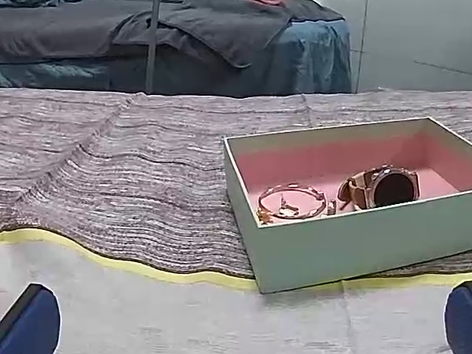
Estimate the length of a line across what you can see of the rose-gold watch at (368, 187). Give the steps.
True span ≈ 6.6 cm
Opposite edges: (337, 191), (418, 181)
Apparent span = √((418 − 337)² + (191 − 181)²) = 82 px
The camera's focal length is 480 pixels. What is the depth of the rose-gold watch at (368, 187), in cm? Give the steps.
Depth = focal length × true span / apparent span = 480 × 6.6 / 82 = 38.6 cm
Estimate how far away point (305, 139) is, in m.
0.416
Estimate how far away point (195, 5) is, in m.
1.152
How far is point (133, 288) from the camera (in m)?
0.278
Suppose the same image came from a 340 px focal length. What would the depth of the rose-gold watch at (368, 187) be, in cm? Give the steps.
Depth = focal length × true span / apparent span = 340 × 6.6 / 82 = 27.4 cm
